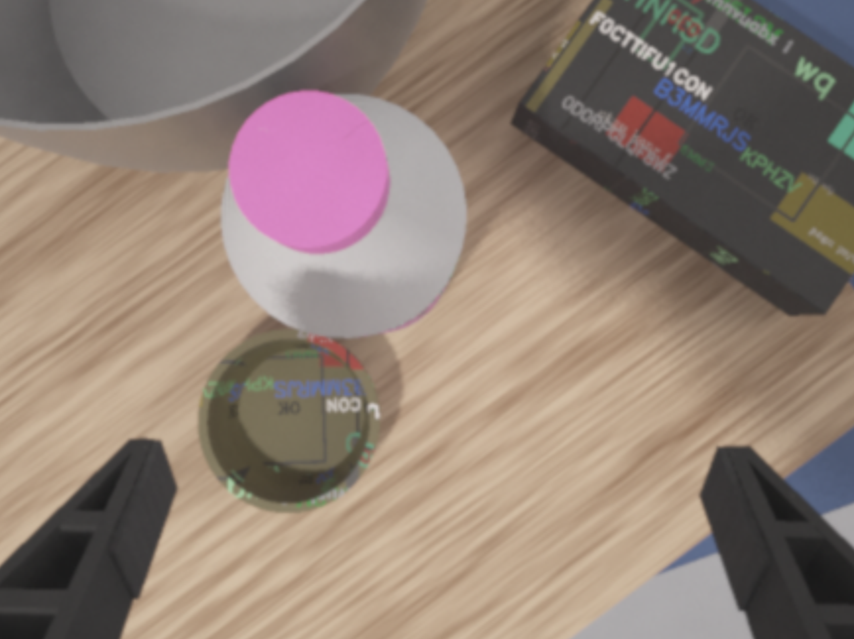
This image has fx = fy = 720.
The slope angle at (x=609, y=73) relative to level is 0°.
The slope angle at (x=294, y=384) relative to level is 0°.
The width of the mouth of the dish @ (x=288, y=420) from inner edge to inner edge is 6.5 cm.
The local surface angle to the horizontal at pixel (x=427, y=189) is 62°.
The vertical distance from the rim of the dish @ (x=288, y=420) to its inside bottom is 2.9 cm.
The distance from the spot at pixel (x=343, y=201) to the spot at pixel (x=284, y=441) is 20.1 cm.
